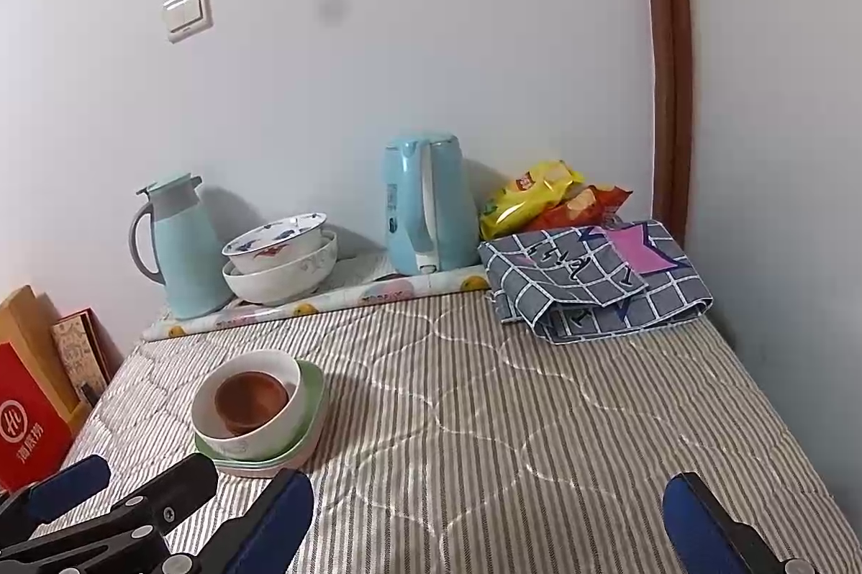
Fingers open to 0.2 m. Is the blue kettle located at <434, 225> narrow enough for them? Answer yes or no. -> Yes
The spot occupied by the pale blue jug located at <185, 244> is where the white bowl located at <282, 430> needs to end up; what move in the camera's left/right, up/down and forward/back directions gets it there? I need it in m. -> 0.305 m left, 0.239 m up, 0.220 m forward
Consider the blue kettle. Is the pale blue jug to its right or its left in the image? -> Left
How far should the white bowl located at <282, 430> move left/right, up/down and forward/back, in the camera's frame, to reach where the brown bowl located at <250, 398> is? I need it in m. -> 0.053 m left, 0.023 m up, 0.034 m forward
